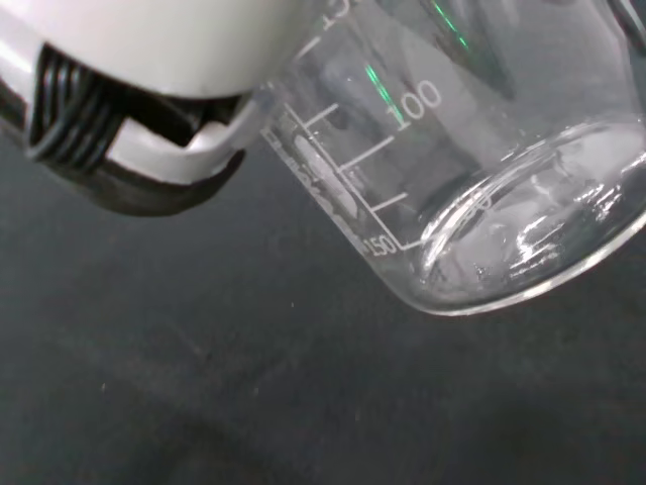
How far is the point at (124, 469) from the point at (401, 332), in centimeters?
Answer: Around 9.0 centimeters.
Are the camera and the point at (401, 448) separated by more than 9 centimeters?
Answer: Yes.
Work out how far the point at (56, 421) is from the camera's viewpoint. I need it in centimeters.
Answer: Its depth is about 21.2 centimeters.
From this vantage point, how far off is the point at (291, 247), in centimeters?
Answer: Approximately 23.6 centimeters.
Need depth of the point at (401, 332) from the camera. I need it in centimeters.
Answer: Its depth is about 18.0 centimeters.
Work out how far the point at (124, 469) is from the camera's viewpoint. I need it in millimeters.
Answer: Its depth is about 182 millimeters.
